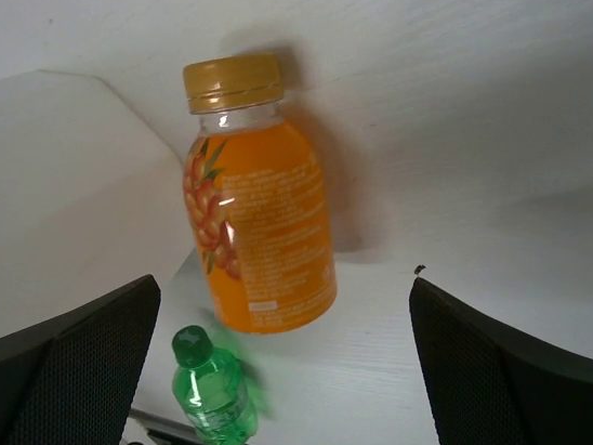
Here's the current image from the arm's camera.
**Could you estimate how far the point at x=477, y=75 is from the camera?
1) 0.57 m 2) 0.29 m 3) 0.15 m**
3) 0.15 m

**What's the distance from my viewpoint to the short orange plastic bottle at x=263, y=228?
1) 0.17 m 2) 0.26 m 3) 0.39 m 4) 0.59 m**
1) 0.17 m

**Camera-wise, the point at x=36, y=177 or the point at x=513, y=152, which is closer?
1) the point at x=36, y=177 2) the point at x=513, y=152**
2) the point at x=513, y=152

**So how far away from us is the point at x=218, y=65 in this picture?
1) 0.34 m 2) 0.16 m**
2) 0.16 m

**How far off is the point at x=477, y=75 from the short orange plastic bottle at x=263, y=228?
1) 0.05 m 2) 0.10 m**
2) 0.10 m

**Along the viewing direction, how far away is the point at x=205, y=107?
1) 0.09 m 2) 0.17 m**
2) 0.17 m

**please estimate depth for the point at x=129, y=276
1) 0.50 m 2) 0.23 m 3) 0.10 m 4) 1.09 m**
2) 0.23 m

